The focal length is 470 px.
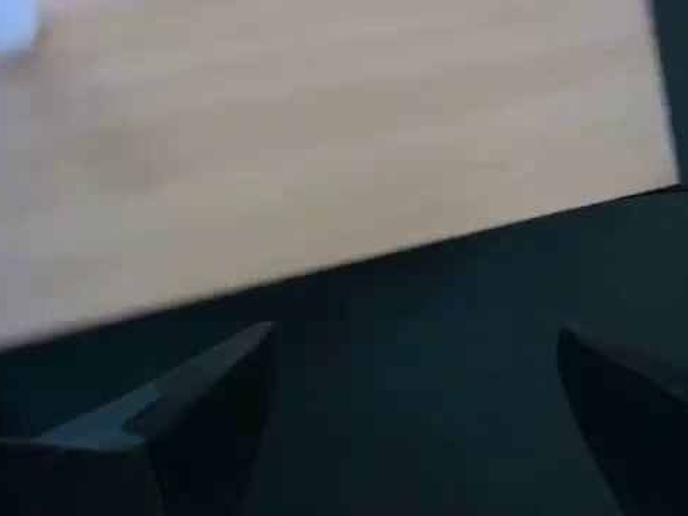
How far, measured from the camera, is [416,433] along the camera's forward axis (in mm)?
283

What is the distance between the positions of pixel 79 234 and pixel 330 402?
0.537 feet

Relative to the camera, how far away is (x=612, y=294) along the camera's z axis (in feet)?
0.89

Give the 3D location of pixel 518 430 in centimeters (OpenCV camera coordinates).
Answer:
(10.9, 10.8, 28.0)

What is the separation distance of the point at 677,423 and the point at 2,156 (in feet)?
0.91

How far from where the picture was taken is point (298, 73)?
0.22 meters

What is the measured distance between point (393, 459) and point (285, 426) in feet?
0.23

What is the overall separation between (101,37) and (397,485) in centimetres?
29.1

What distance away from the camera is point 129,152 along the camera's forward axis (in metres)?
0.23

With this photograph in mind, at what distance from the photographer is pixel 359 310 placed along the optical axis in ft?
0.92

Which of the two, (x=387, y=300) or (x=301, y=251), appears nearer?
(x=301, y=251)

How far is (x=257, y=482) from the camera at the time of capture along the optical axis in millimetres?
289

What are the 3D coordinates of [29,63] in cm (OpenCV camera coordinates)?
(-14.5, -9.0, 22.5)

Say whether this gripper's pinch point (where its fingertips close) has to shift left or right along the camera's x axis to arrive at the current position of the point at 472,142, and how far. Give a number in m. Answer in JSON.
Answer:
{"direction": "right", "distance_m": 0.044}

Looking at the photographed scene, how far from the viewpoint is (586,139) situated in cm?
22.1

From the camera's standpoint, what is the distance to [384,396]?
282mm

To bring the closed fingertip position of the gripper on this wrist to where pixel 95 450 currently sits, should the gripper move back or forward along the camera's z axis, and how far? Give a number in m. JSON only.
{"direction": "back", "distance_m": 0.058}

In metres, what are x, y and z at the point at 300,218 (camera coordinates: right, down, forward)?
(-0.021, -0.019, 0.229)

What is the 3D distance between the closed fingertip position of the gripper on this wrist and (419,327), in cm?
17.4

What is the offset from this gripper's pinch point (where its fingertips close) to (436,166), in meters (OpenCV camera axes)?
(0.027, -0.064, 0.116)

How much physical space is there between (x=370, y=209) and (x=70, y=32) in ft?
0.53

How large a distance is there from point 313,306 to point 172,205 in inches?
3.85

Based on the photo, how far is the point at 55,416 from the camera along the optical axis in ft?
0.96

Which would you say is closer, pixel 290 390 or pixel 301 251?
pixel 301 251
